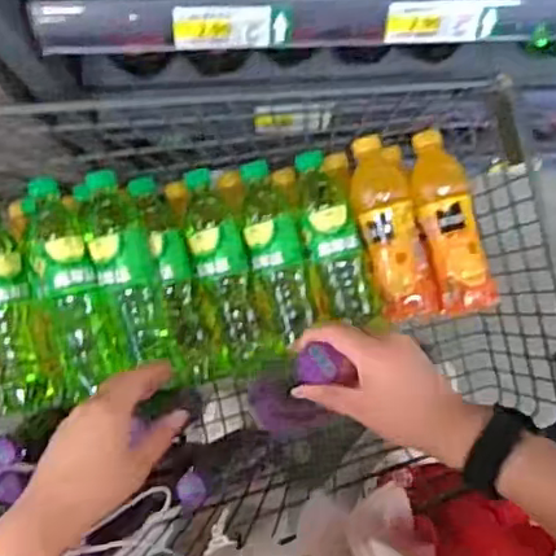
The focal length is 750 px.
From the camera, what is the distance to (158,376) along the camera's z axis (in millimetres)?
535

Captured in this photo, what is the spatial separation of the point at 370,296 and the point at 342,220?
9.0 centimetres

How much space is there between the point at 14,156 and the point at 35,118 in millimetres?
43

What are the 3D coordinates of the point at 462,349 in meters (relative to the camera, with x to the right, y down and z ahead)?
(0.226, 0.088, 0.920)

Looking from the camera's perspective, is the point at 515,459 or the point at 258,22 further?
the point at 258,22

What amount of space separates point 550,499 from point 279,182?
51.1cm

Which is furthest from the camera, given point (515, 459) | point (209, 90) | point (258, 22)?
point (209, 90)

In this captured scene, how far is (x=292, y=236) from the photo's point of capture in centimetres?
82.8

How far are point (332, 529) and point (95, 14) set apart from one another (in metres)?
0.44

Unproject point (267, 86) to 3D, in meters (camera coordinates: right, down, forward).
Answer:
(-0.012, -0.222, 0.874)

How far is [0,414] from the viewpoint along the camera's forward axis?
31.59 inches

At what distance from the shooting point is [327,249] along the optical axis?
0.82 meters

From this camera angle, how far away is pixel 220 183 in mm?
893

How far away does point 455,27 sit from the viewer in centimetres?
61.5

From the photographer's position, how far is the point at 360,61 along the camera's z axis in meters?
0.87

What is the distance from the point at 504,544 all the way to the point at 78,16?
20.85 inches

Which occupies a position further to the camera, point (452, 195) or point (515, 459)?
point (452, 195)

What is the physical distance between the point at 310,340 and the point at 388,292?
0.31m

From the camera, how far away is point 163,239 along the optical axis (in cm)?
82.4

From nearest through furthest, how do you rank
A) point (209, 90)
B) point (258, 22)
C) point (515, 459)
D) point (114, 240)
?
point (515, 459)
point (258, 22)
point (114, 240)
point (209, 90)

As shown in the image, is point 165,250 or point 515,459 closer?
point 515,459

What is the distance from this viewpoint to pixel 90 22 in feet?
1.97

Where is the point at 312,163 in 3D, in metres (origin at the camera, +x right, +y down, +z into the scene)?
(0.039, -0.125, 0.829)
